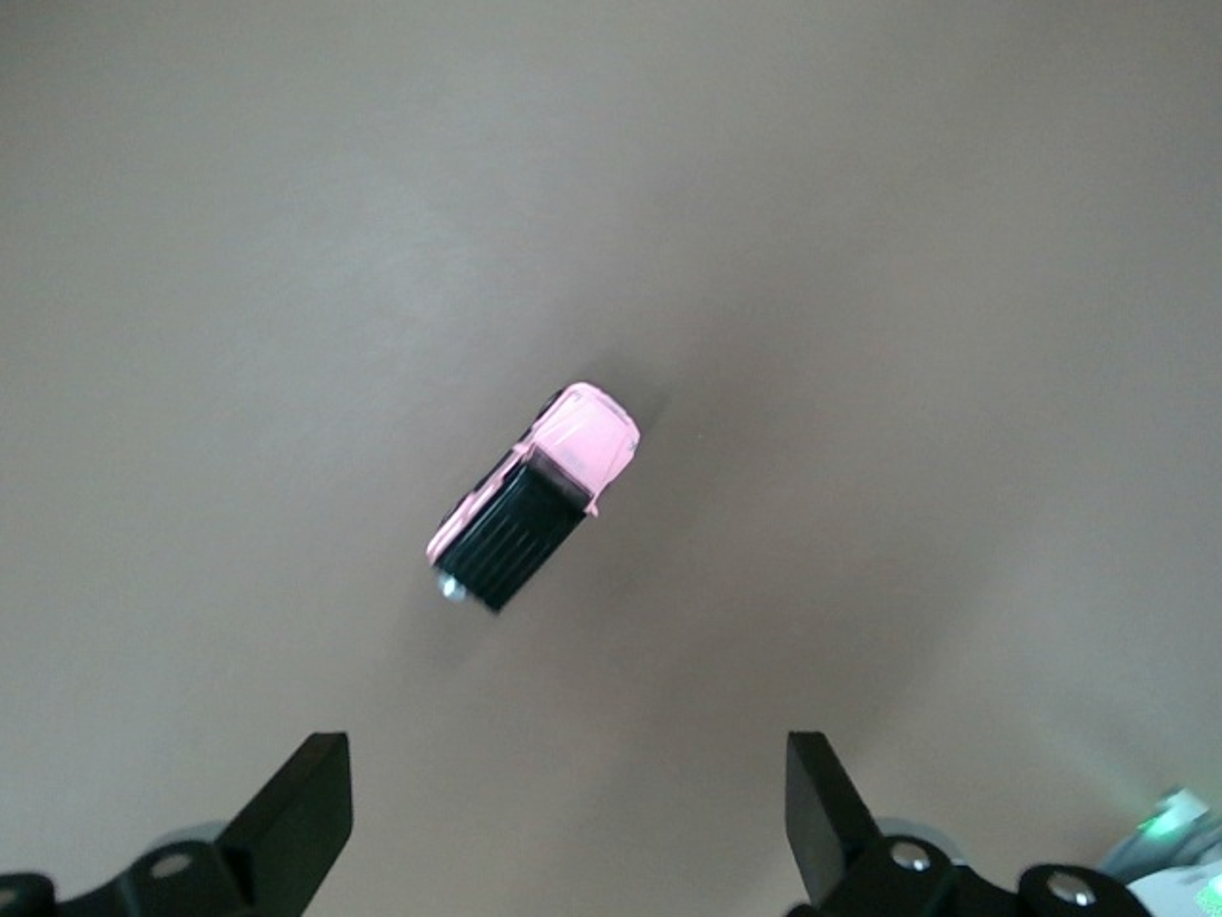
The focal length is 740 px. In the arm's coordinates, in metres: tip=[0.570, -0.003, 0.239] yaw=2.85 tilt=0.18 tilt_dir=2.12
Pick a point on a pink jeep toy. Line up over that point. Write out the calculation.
Pink jeep toy: pixel (545, 493)
Spot straight below the gripper: (539, 505)
Gap right in the image ~ 0.003 m
Gap up in the image ~ 0.006 m
Image right, in the arm's axes = (cos(yaw), sin(yaw)) = (cos(2.85), sin(2.85)) = (-0.958, 0.287)
Image up, in the arm's axes = (-sin(yaw), cos(yaw)) = (-0.287, -0.958)
Move = gap right * image right + gap up * image up = 0.003 * (-0.958, 0.287) + 0.006 * (-0.287, -0.958) = (-0.005, -0.005) m
Goal = tip + move = (0.570, -0.003) + (-0.005, -0.005) = (0.565, -0.008) m
Distance to move = sqrt((-0.005)**2 + (-0.005)**2) = 0.007 m
Lined up before moving (within 0.02 m)? 0.007 < 0.02, so yes
